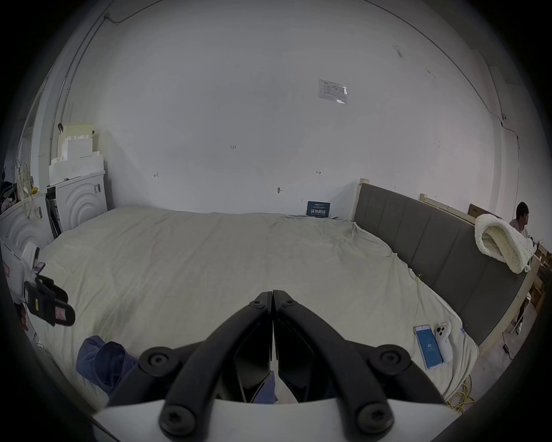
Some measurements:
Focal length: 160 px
Query: Which is more close to camera, the point at column 197, row 202 or the point at column 219, row 294?
[a] the point at column 219, row 294
[b] the point at column 197, row 202
Result: [a]
Query: Can you tell me which is farther away, the point at column 279, row 277 or the point at column 341, row 349?
[a] the point at column 279, row 277
[b] the point at column 341, row 349
Result: [a]
Query: how far away is the point at column 329, row 221 from the camera in this shot
[a] 1047 mm
[b] 303 mm
[c] 563 mm
Result: [a]
Query: Looking at this photo, what's the depth of the point at column 310, row 118?
[a] 445 mm
[b] 960 mm
[c] 2073 mm
Result: [b]
